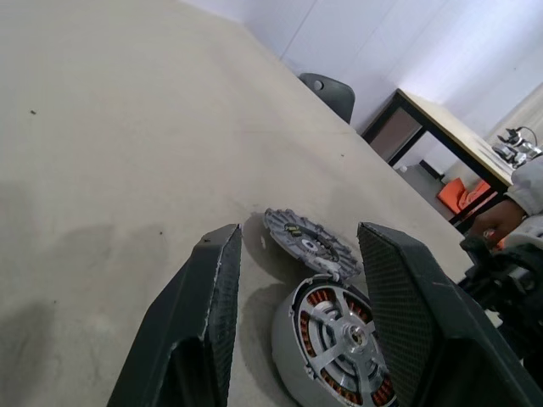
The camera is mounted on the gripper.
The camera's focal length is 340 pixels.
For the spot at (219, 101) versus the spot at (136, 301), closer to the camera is the spot at (136, 301).
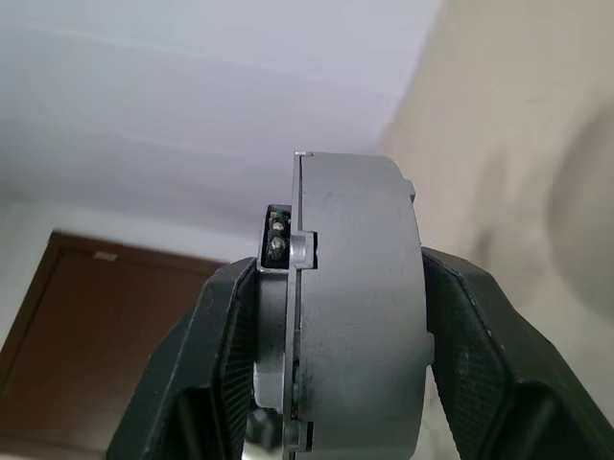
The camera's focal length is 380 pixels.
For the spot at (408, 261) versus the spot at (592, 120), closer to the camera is the spot at (408, 261).
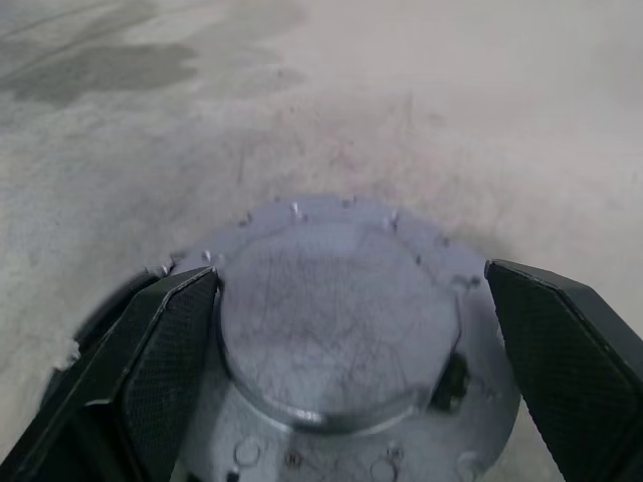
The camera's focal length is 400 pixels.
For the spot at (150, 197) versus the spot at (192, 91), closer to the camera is the spot at (150, 197).
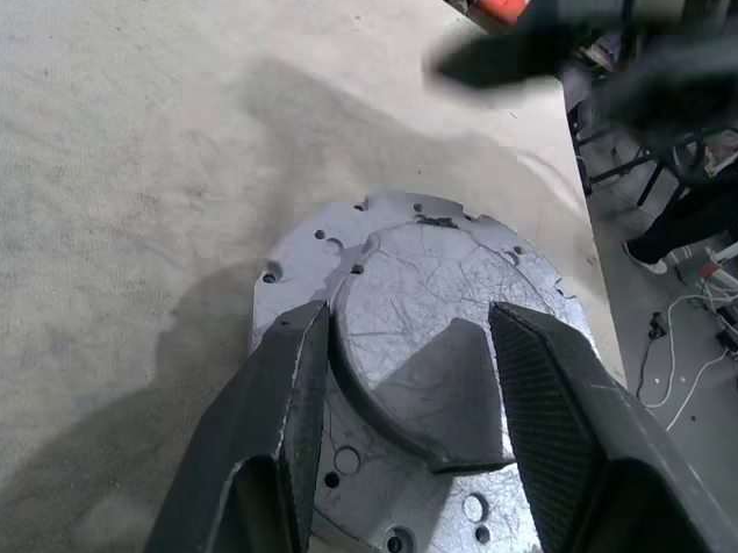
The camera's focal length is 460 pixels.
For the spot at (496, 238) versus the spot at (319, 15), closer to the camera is the spot at (496, 238).
